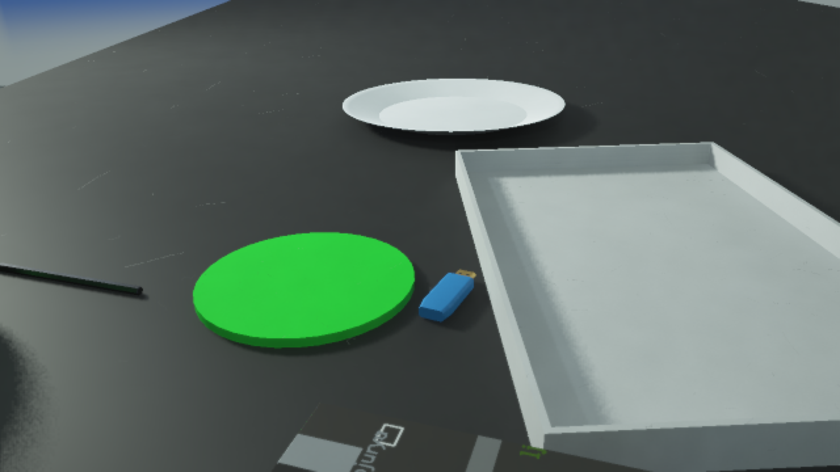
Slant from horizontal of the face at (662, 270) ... 0 degrees
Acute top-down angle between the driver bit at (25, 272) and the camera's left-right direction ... 18 degrees
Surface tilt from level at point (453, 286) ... 1 degree
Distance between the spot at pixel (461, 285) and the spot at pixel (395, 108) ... 0.31 metres
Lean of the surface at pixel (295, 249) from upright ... 90 degrees
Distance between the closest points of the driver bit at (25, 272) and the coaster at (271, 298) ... 0.02 metres
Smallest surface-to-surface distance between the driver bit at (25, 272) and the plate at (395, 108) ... 0.23 metres
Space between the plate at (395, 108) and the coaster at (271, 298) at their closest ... 0.15 metres
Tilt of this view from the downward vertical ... 65 degrees
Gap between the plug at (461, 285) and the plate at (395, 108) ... 0.18 metres
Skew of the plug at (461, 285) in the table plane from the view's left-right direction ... 64 degrees
